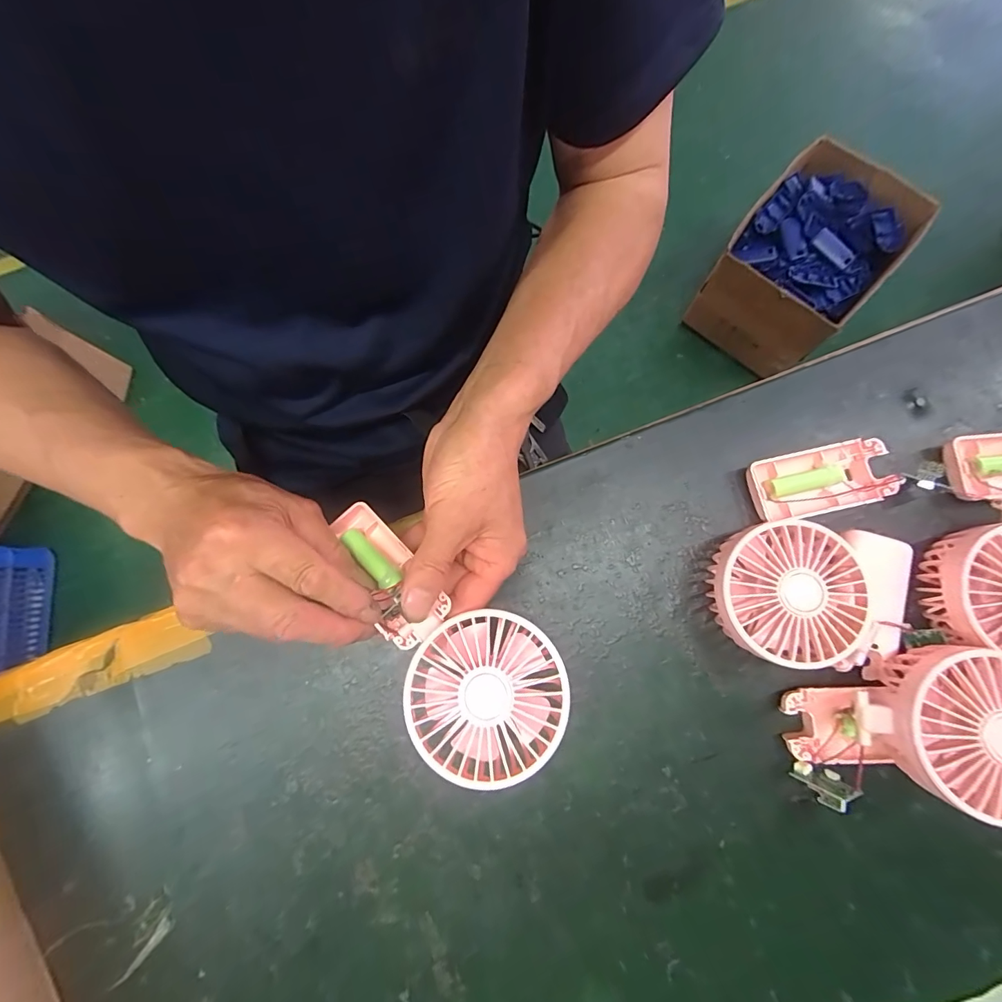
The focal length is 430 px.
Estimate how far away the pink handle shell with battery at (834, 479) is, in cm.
30.2
